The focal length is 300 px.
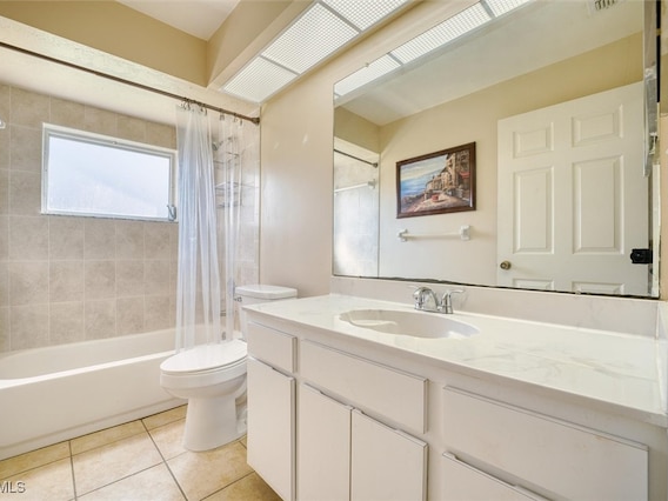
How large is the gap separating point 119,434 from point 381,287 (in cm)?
179

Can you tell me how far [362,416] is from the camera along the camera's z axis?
89 centimetres

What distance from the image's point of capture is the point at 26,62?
5.63ft

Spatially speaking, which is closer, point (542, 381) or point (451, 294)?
point (542, 381)

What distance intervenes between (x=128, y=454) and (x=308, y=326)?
143 centimetres

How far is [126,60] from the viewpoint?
169 cm

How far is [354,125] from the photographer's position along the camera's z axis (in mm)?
1699

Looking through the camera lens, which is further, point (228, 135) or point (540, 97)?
point (228, 135)

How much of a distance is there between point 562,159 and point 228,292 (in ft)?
6.19

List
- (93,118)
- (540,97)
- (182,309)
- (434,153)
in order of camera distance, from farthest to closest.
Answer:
(93,118)
(182,309)
(434,153)
(540,97)

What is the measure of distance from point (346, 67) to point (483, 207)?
1.10 metres

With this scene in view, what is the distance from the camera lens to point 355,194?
5.48ft

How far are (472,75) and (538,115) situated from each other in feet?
1.13

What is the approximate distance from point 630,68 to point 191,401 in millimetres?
2326

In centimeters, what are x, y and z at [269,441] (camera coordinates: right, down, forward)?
(-26, 78, 121)

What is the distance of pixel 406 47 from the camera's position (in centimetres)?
145

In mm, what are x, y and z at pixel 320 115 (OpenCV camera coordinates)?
(-86, -814, 1823)

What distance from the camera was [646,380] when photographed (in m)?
0.60

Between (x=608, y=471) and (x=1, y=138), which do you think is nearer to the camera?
(x=608, y=471)

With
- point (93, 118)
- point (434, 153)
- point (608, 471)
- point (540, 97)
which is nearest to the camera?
point (608, 471)

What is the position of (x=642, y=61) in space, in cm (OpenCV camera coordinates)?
(90, -55, 93)

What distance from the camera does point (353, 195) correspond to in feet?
5.51

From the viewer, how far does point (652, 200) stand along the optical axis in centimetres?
91
